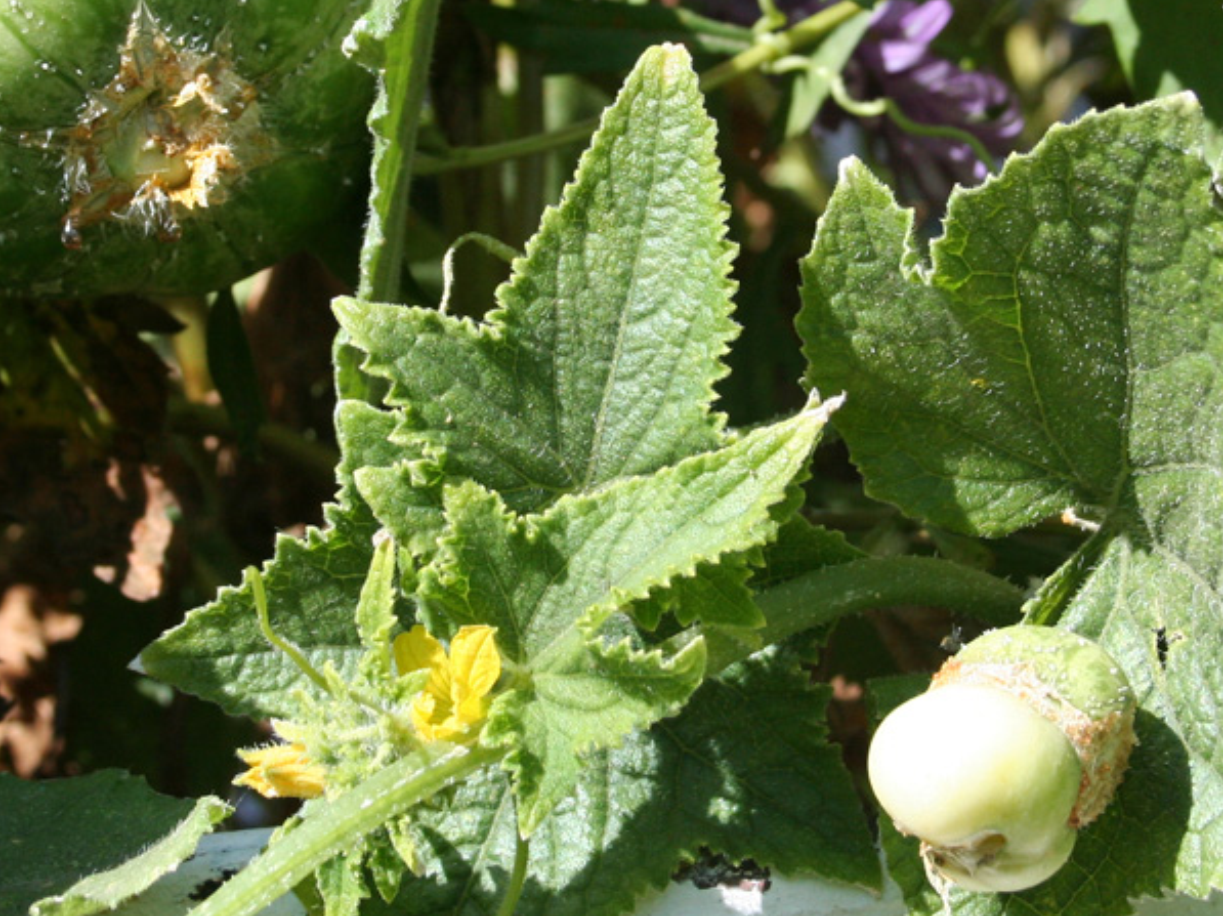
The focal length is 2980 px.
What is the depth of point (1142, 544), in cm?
31.8
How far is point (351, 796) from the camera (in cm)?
29.4
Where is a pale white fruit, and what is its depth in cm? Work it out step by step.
Pixel: (978, 785)
Edges: (900, 708), (1060, 865)
Apparent size = √((1060 - 900)² + (865 - 708)²) = 224 px
Real size ≈ 2.2 cm
Depth = focal length · real size / apparent size = 2980 · 2.2 / 224 = 29.3 cm
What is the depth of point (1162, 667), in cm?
31.3
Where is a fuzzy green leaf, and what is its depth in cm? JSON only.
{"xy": [1137, 458], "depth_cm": 31.6}
